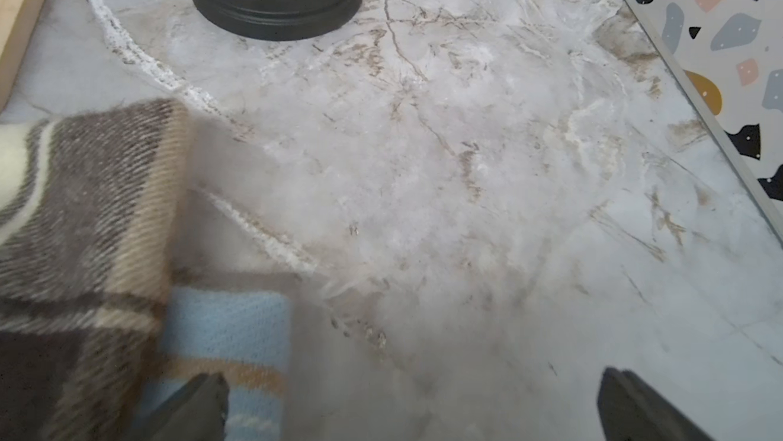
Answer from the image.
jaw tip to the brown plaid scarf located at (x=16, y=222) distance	0.138m
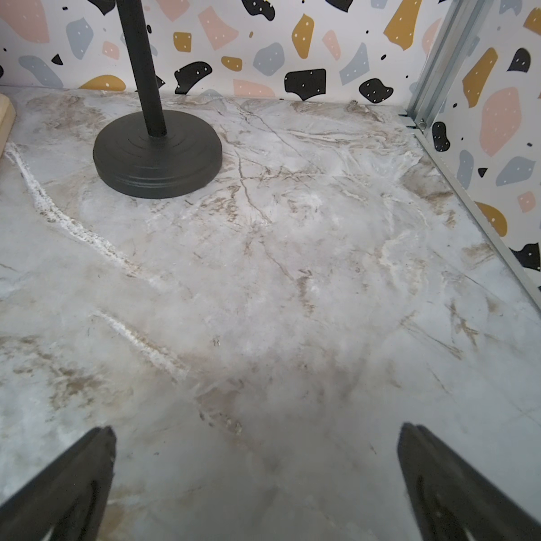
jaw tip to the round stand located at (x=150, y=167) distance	0.210m
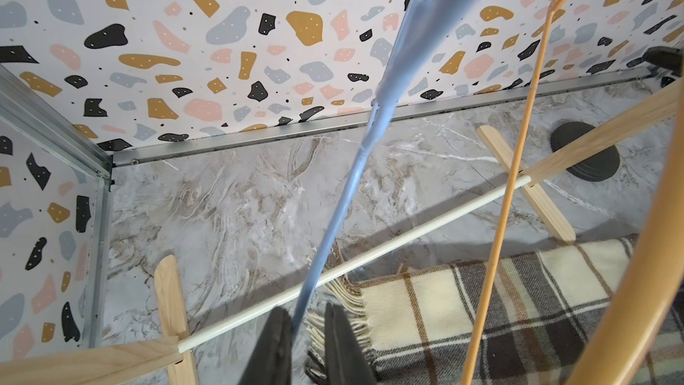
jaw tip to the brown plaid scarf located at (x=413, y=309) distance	0.324m
